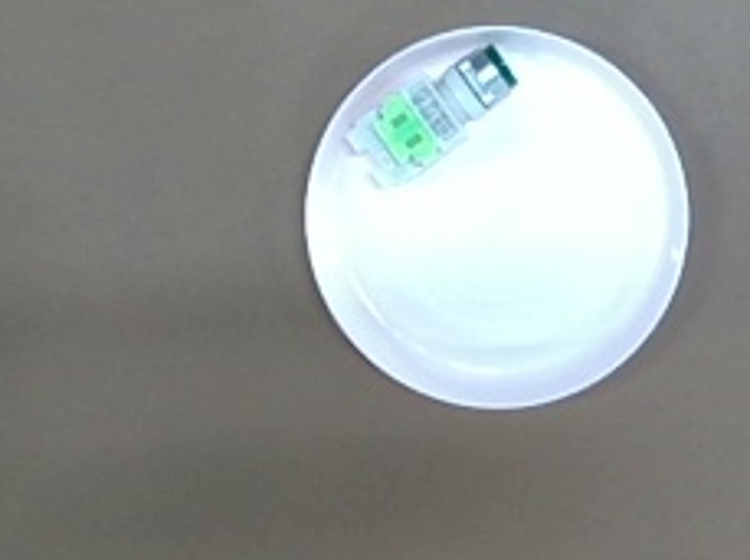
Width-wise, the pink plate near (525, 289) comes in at 18.5 centimetres.
